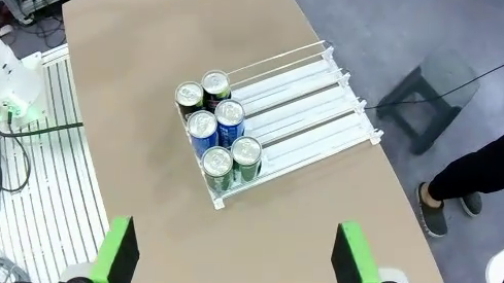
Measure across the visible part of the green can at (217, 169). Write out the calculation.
Actual size: about 4.8 cm
Opposite edges: (203, 169), (232, 169)
Size in pixels = 232 - 203 = 29 px
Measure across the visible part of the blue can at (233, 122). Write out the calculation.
Actual size: about 4.5 cm
Opposite edges: (218, 124), (244, 121)
Size in pixels = sqrt((244 - 218)^2 + (124 - 121)^2) = 26 px
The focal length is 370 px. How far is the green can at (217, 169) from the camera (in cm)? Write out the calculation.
Depth = focal length * actual size / size in pixels = 370 * 4.8 / 29 = 61.2 cm
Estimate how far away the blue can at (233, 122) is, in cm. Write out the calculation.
Depth = focal length * actual size / size in pixels = 370 * 4.5 / 26 = 64.0 cm
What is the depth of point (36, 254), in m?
0.814
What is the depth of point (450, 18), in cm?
199.6
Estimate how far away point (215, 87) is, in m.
0.685
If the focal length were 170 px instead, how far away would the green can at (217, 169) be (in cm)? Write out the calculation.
Depth = focal length * actual size / size in pixels = 170 * 4.8 / 29 = 28.1 cm
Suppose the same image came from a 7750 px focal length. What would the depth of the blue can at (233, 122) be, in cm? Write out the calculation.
Depth = focal length * actual size / size in pixels = 7750 * 4.5 / 26 = 1341.3 cm
